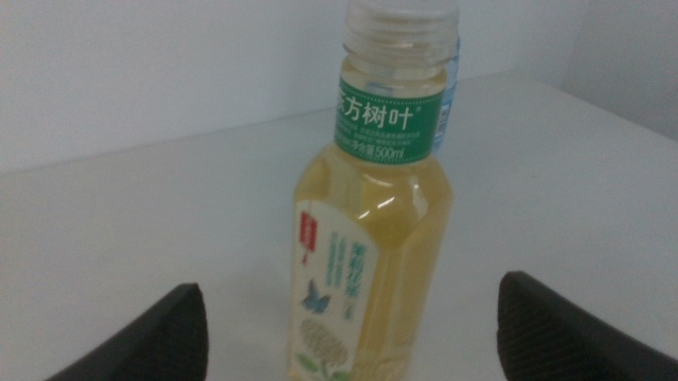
Depth reading at the spot at <209, 107>, in cm? No need to be exact. Number only.
50
As seen in the photo, which lies farther from the camera: the spot at <40, 38> or the spot at <379, 39>?
spot at <40, 38>
How far apart, point to point, are the spot at <40, 38> and the spot at <385, 126>, in cm? No need to be exact. Number only.
35
How far back is the spot at <164, 146> relative to the spot at <282, 230>, as seen by the camera, in cm? No need to be exact. Number only.
10
How far is the spot at <108, 355> from me, looking through this camera, in cm? No need to be exact. Number only.
8
Work out how far the spot at <385, 126> is from the camera's viewpoint. In cm, please. No need to be exact. Number only.
18
